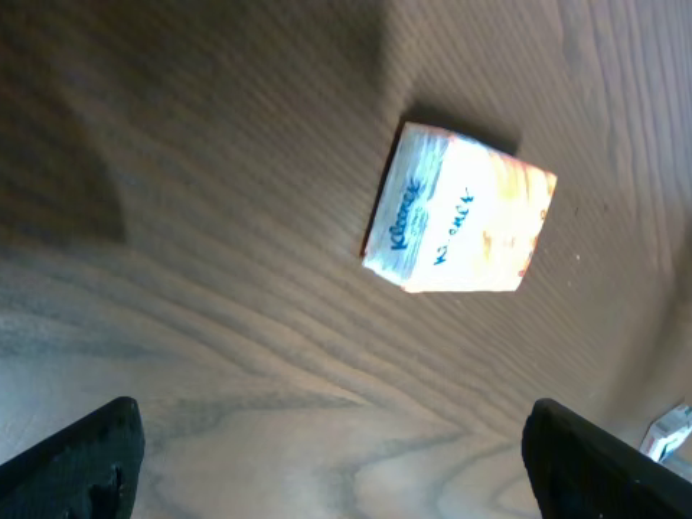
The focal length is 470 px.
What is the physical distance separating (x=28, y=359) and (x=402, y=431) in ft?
0.58

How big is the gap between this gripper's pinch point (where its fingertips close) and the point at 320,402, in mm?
100

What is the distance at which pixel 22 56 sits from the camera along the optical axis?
0.09 m

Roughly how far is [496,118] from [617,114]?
4.44 inches

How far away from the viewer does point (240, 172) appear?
0.13 meters

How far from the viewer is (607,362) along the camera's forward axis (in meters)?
0.41

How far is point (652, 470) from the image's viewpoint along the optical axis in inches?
2.61

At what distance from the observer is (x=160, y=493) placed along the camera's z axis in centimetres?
15.6

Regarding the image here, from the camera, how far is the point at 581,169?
0.855 feet

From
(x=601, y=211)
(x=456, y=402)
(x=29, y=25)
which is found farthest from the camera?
(x=601, y=211)

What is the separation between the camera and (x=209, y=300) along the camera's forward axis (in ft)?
0.47

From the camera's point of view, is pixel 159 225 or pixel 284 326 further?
pixel 284 326

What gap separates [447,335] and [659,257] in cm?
27.3

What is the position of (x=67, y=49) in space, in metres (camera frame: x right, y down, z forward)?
(-0.060, -0.045, 0.098)

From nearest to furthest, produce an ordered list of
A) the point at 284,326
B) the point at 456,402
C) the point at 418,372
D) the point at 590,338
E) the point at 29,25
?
the point at 29,25 → the point at 284,326 → the point at 418,372 → the point at 456,402 → the point at 590,338

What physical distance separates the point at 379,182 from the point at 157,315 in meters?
0.09

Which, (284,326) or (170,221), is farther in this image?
(284,326)

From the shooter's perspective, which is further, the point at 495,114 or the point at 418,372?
the point at 418,372

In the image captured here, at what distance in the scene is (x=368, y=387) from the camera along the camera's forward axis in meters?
0.21

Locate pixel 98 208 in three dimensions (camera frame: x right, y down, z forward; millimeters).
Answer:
(-61, -13, 113)

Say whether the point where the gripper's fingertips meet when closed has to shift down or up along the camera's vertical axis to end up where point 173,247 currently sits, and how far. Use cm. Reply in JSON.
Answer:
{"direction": "up", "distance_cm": 3.7}

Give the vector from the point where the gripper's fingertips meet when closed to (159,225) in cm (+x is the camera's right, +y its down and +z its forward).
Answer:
(-4.6, -4.3, 2.9)

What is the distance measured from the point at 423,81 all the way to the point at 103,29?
10.4 cm

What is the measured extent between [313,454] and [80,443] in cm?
14.0

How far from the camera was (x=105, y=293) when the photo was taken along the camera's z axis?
122 millimetres

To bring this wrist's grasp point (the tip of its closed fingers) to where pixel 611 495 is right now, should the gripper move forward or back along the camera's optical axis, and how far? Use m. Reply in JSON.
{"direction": "back", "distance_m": 0.026}

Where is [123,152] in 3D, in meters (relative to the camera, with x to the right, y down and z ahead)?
(-0.055, -0.026, 0.112)
